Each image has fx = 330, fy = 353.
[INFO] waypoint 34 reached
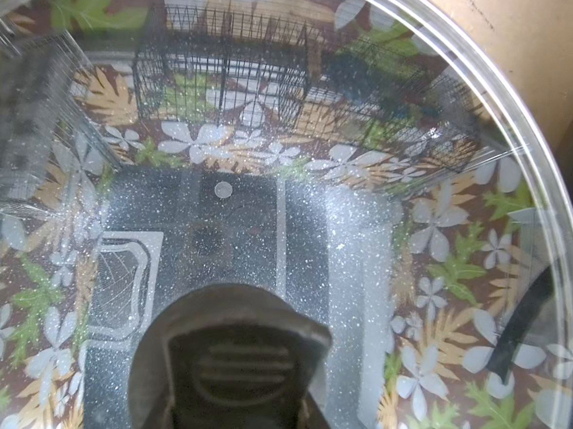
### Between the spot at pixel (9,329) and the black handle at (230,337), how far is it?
17.3 centimetres.

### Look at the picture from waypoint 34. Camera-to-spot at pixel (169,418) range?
7.4 centimetres.

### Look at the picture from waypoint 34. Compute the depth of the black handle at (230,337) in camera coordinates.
7.0 centimetres.

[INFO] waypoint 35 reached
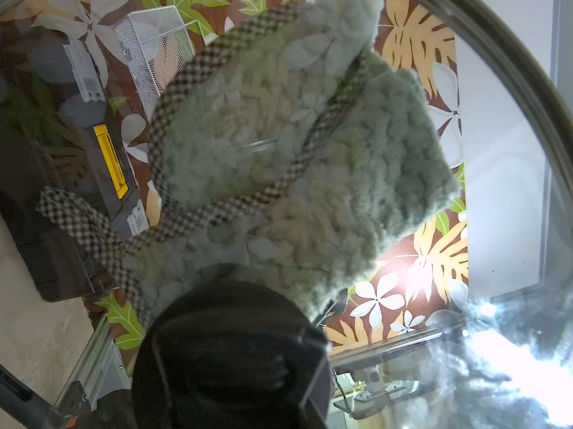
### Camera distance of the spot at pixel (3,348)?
40.6 centimetres.

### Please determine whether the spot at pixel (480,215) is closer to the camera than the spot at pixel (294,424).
No.

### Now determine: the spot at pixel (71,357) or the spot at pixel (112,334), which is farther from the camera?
The spot at pixel (112,334).

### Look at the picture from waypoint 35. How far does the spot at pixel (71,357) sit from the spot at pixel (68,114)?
42.3 centimetres.

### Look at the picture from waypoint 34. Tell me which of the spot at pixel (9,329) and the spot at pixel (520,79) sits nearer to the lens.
The spot at pixel (9,329).

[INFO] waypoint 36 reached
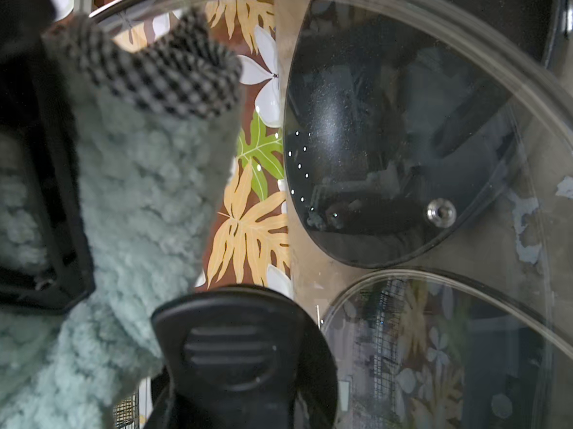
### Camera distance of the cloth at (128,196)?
6.5 centimetres.

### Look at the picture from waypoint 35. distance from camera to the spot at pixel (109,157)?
52.9 centimetres.

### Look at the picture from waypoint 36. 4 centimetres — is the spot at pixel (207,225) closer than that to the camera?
No.

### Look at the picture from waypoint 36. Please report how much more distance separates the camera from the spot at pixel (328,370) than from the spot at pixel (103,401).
2.2 centimetres.

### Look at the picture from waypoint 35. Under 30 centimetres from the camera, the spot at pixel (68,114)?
No.

